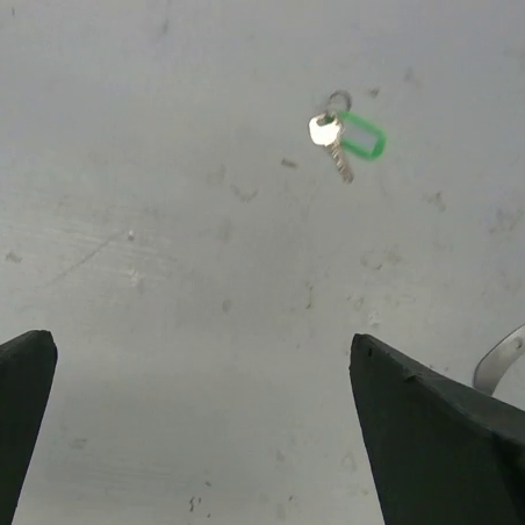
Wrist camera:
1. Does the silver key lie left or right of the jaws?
Right
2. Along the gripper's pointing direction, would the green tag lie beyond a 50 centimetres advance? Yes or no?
No
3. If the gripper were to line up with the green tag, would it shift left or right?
Right
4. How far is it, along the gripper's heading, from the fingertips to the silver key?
About 24.3 centimetres
